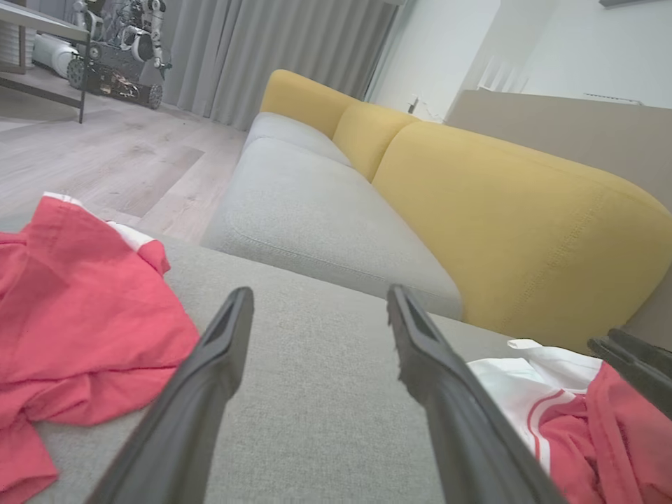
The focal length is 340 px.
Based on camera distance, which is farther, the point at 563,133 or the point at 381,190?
the point at 381,190

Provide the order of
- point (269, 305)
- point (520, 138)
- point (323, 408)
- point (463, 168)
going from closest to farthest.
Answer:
point (323, 408) < point (269, 305) < point (463, 168) < point (520, 138)

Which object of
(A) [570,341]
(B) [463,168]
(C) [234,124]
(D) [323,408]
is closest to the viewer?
(D) [323,408]

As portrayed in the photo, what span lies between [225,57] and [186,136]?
130.8 cm

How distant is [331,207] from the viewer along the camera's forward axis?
82.9 centimetres

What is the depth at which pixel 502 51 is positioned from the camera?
1758 mm

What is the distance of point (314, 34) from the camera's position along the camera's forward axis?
3.301m

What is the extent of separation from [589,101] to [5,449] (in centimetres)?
143.3

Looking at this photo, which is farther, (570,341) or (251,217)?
(570,341)

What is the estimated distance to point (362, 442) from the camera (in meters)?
0.250

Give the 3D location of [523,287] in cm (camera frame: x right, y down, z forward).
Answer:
(38.0, 7.2, 70.7)

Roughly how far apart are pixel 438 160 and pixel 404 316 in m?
1.159

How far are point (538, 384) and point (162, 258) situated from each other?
14.53 inches

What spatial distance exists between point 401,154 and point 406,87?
1.336m

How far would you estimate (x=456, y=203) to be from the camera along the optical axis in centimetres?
98.5

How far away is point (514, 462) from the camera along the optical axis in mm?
55

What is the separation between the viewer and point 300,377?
283 mm

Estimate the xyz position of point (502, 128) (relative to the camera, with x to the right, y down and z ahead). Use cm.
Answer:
(67.4, -50.0, 142.9)

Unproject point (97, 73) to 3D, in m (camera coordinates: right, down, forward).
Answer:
(-1.834, -1.385, 2.539)

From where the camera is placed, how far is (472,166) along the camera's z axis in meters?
0.981

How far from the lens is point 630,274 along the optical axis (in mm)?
687

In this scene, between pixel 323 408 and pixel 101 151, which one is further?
pixel 101 151

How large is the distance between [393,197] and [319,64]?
2.616 metres
